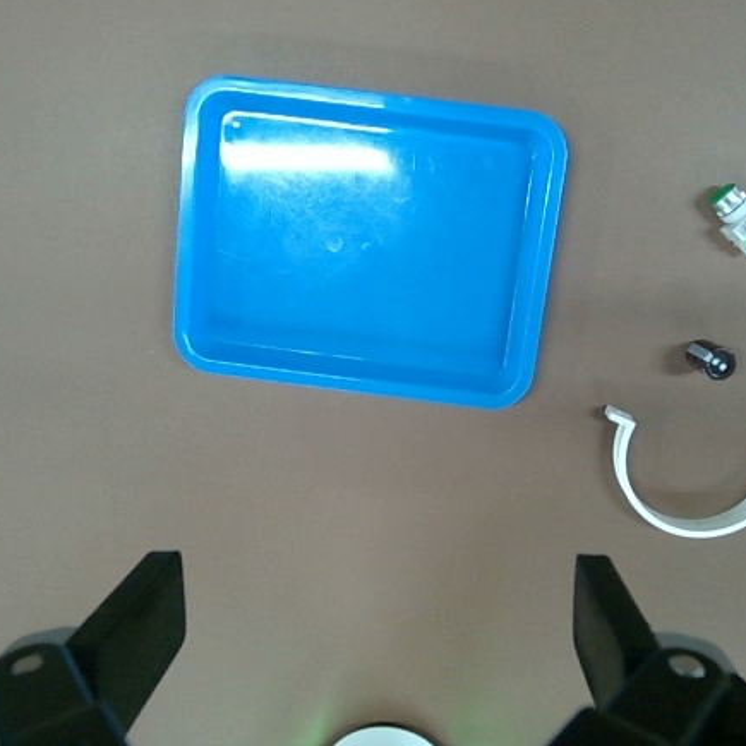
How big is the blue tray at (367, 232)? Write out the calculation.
Physical span ~ 33.2 cm
Edges: (181, 219), (549, 264)
Span in pixels = sqrt((549 - 181)**2 + (264 - 219)**2) = 371 px
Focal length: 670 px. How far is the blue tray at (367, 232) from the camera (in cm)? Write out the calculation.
Distance from the camera = focal length * physical span / span in pixels = 670 * 33.2 / 371 = 60.0 cm
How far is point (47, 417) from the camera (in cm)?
66.0
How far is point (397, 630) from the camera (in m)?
0.690
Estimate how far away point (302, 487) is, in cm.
66.4
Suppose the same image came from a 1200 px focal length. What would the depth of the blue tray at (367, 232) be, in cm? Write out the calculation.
Distance from the camera = focal length * physical span / span in pixels = 1200 * 33.2 / 371 = 107.4 cm
